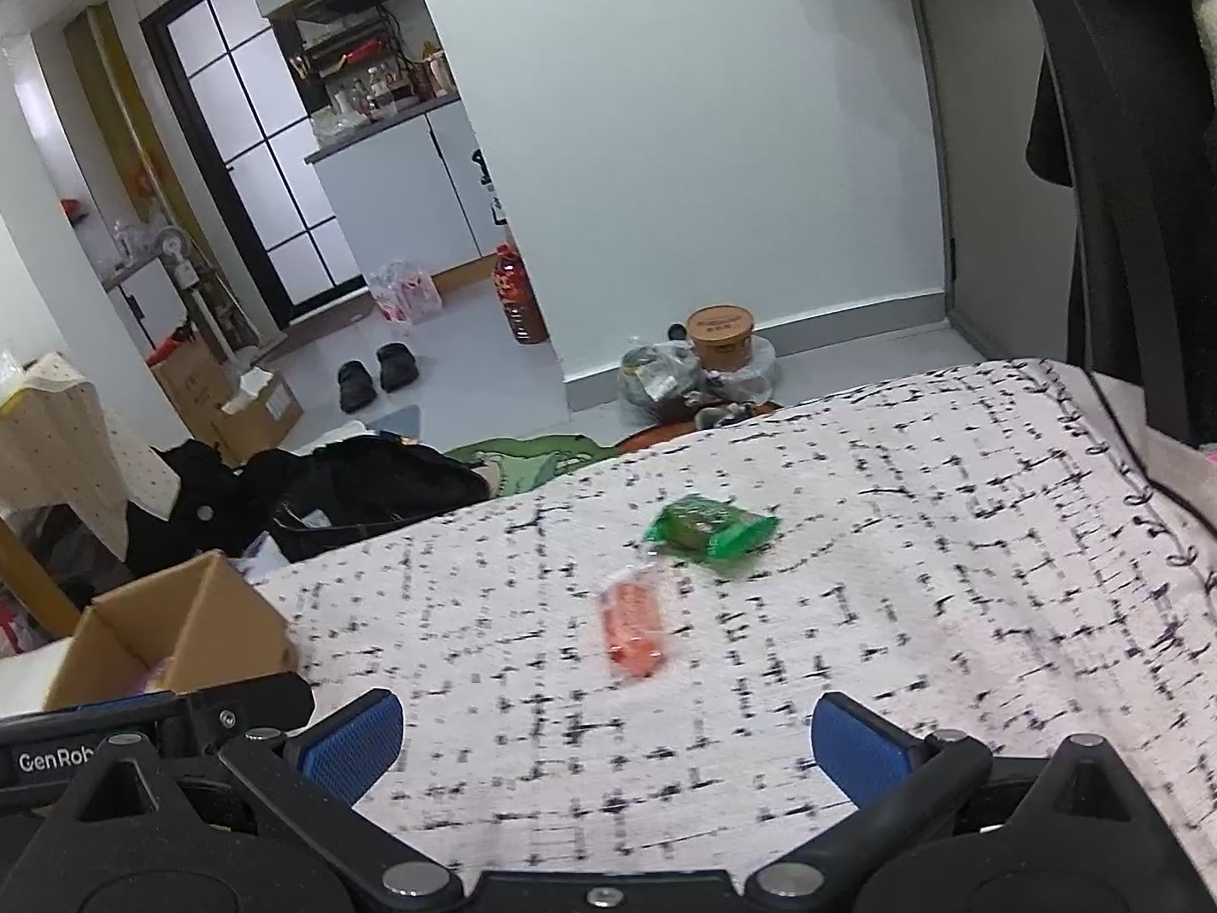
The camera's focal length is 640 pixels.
1. What's the actual width across the green snack packet?
a. 1.2 inches
b. 2.7 inches
c. 0.6 inches
d. 0.3 inches
a
2. Which is farther from the spot the photo was taken from, the speckled cloth seen at [970, 562] or the green snack packet?
a. the green snack packet
b. the speckled cloth
a
3. From the image, estimate how long the green snack packet really is.
a. 3.5 inches
b. 2.4 inches
c. 1.6 inches
b
4. The speckled cloth seen at [970, 562] from the green snack packet seen at [723, 532], distance?
a. 7.5 inches
b. 5.1 inches
b
